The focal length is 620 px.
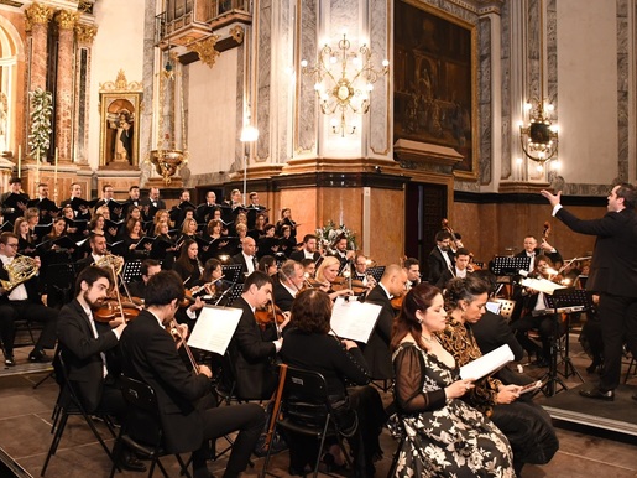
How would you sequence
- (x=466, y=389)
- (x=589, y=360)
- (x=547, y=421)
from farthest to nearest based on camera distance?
(x=589, y=360) > (x=547, y=421) > (x=466, y=389)

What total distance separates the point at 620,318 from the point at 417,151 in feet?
31.0

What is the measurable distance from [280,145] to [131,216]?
16.8 ft

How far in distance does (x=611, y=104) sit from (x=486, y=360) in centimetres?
1756

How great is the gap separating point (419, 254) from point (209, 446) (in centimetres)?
1175

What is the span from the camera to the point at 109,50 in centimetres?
1904

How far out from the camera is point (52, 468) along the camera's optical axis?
15.0 ft

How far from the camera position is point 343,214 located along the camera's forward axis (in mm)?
12834

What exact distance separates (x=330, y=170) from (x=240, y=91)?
418cm

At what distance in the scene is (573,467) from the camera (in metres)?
4.82

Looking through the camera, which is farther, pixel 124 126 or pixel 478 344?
pixel 124 126

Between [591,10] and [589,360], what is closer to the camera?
[589,360]

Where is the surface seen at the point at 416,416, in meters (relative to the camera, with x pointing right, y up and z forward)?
(0.57, -1.04, 3.67)

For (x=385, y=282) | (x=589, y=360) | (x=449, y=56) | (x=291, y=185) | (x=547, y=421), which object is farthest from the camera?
(x=449, y=56)

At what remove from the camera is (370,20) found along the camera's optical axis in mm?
13347

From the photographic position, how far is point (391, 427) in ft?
13.9

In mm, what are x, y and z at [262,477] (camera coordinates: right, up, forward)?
(-379, -1619, 4220)

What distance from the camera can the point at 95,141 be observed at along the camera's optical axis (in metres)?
19.0

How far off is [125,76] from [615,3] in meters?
14.9

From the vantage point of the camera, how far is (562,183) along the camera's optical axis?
1844cm

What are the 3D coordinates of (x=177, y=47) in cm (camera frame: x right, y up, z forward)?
(-410, 556, 1798)

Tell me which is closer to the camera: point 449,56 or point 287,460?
point 287,460

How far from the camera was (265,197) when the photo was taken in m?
14.0
